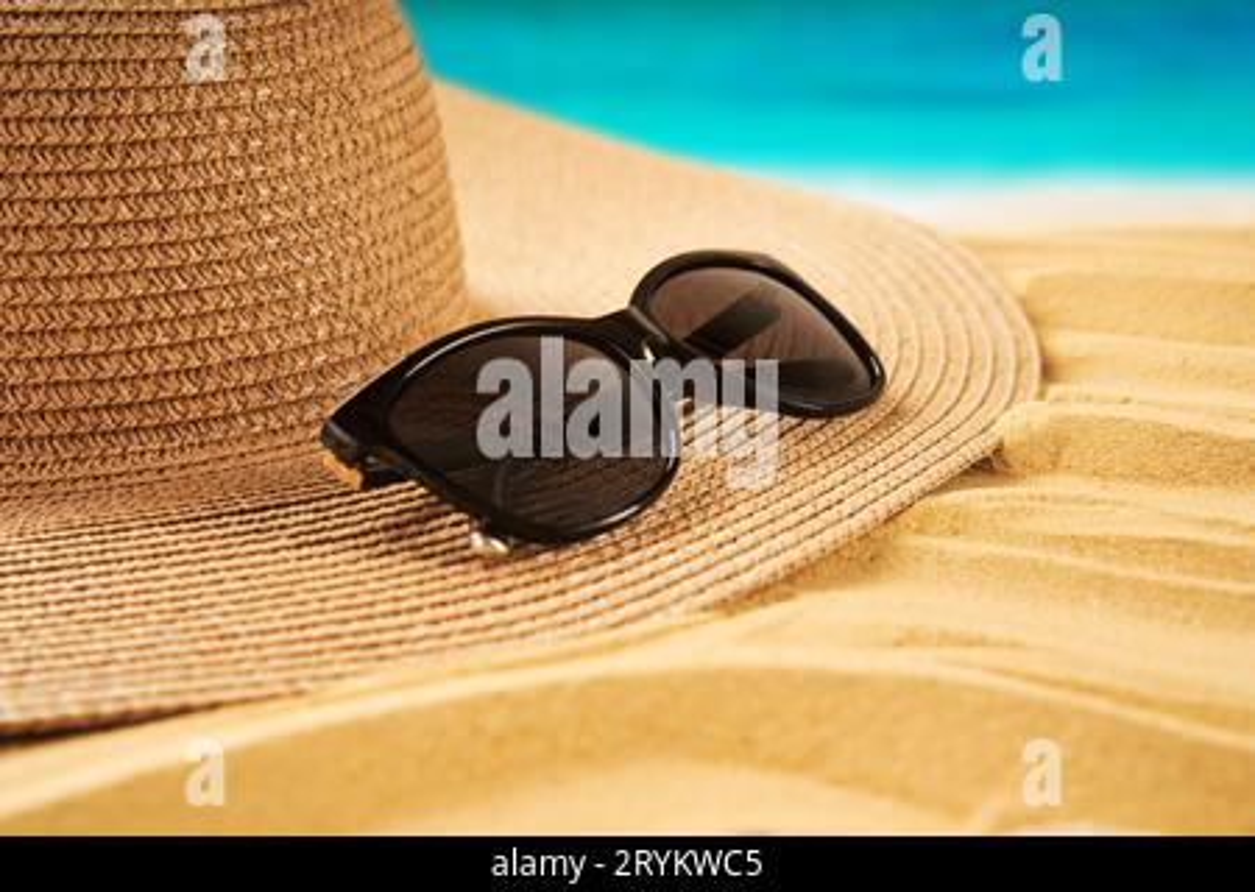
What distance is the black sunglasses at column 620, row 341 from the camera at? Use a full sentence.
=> The distance between the lens and the black sunglasses at column 620, row 341 is 59.0 centimeters.
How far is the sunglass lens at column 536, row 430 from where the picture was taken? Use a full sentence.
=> The z-distance from the camera to the sunglass lens at column 536, row 430 is 56.7 centimeters.
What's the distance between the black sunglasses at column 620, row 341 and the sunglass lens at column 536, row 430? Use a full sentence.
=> The 3D distance between the black sunglasses at column 620, row 341 and the sunglass lens at column 536, row 430 comes to 3.5 centimeters.
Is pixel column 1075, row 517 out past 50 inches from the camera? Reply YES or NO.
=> NO
